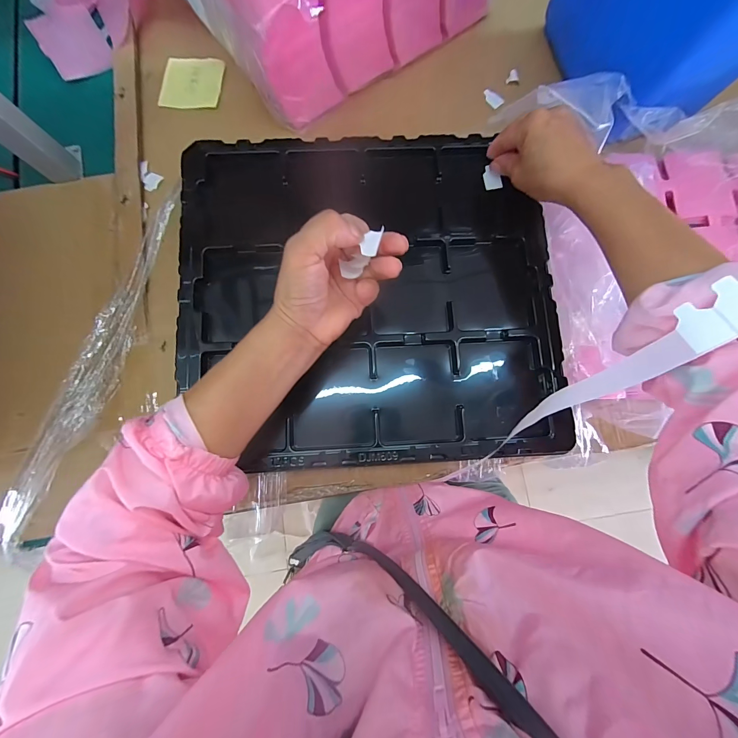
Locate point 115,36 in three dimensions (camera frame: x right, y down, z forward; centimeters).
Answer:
(-33.7, -44.3, 43.5)

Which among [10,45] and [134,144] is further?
[10,45]

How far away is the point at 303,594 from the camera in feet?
0.80

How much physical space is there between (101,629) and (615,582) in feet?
0.90

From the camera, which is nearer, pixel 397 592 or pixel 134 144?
pixel 397 592

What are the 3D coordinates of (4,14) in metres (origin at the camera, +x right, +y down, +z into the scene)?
(-0.504, -0.491, 0.452)

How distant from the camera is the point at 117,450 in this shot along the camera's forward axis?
0.22 metres

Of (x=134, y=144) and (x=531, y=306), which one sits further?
(x=134, y=144)

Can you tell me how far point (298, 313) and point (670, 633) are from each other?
25.7 centimetres

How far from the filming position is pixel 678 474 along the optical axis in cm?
21.5

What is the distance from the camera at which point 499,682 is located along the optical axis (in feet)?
0.58

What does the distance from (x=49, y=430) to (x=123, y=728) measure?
29.9 cm

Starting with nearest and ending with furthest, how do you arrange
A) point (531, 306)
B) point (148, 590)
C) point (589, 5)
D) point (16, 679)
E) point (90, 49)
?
point (16, 679) → point (148, 590) → point (531, 306) → point (589, 5) → point (90, 49)

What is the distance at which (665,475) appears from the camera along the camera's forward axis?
0.22m

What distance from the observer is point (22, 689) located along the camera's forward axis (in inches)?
5.79

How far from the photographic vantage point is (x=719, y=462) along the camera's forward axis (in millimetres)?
191

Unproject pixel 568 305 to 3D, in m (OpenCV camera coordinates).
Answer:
(0.202, -0.064, 0.330)

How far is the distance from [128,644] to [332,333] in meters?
0.21

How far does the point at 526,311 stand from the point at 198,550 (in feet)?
1.17

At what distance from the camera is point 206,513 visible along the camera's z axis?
0.772 ft

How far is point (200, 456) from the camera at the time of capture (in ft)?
0.72

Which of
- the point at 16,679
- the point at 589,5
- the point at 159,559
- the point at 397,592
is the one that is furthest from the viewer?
the point at 589,5

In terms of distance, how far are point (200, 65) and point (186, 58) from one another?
1.01 inches
